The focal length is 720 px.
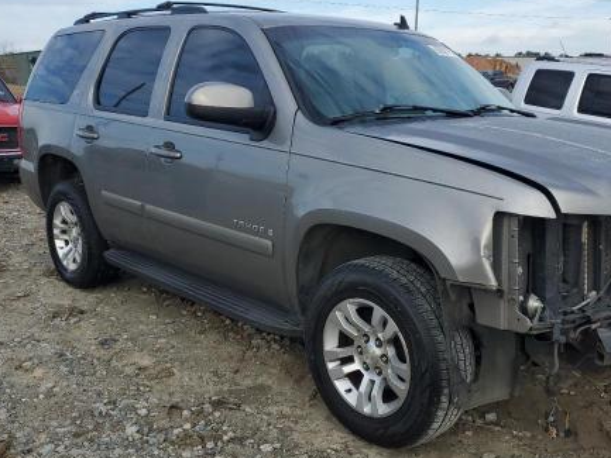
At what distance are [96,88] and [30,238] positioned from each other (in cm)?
292

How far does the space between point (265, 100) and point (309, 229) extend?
719mm

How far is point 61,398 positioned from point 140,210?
4.14 feet

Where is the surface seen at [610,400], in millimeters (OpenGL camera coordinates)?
(1571, -887, -3667)

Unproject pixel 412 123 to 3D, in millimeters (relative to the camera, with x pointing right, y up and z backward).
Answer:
(515, 507, -3477)

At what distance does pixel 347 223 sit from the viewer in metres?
3.16

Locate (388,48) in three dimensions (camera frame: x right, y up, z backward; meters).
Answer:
(0.47, 1.02, -4.11)

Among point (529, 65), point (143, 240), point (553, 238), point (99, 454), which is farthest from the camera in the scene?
point (529, 65)

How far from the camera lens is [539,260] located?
8.99ft

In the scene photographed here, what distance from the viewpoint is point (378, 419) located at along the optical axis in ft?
10.3

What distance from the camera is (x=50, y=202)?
5.55 metres

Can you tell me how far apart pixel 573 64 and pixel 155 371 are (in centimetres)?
663

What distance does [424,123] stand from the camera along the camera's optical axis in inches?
137

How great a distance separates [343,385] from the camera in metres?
3.31

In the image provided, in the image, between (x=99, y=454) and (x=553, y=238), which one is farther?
(x=99, y=454)

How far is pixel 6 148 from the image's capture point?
32.7 ft

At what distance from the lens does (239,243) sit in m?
3.78

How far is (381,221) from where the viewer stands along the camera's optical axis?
118 inches

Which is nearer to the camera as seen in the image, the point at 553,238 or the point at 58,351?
the point at 553,238

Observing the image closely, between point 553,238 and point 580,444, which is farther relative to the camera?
point 580,444

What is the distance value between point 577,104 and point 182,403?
639 centimetres

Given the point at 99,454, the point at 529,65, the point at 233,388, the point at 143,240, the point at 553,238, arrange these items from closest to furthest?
the point at 553,238 → the point at 99,454 → the point at 233,388 → the point at 143,240 → the point at 529,65

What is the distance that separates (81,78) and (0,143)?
5.42 m
